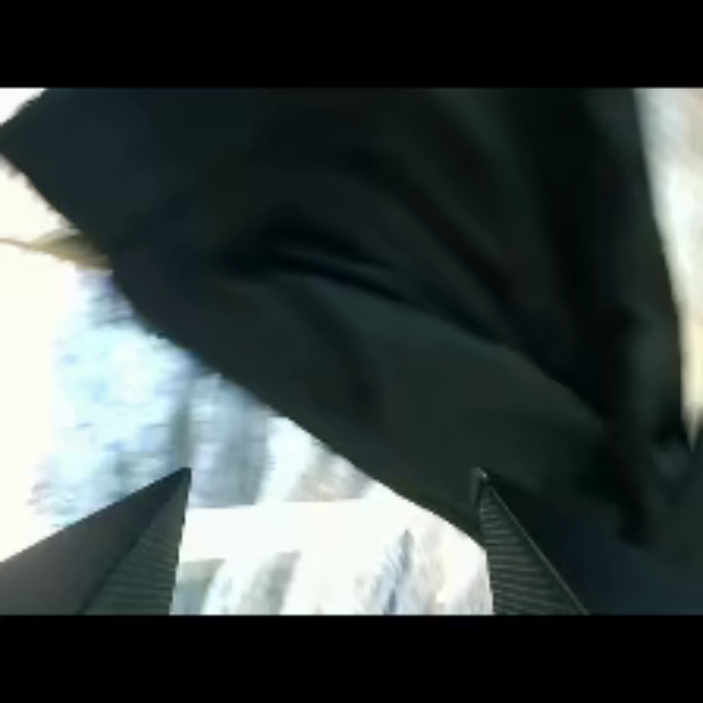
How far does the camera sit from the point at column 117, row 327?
29.5 cm
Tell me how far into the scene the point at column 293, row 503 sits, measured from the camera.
35.4 cm
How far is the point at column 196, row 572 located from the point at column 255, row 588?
3.3 cm
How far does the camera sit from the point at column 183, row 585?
32.7 cm
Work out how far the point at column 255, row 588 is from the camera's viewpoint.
34.9 cm
